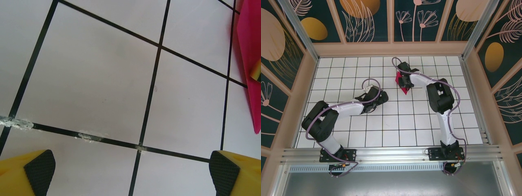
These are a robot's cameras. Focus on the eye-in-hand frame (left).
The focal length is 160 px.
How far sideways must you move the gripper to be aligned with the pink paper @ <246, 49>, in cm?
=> 15.1 centimetres to the right, approximately.
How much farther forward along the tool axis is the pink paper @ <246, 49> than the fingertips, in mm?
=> That'd be 148 millimetres.
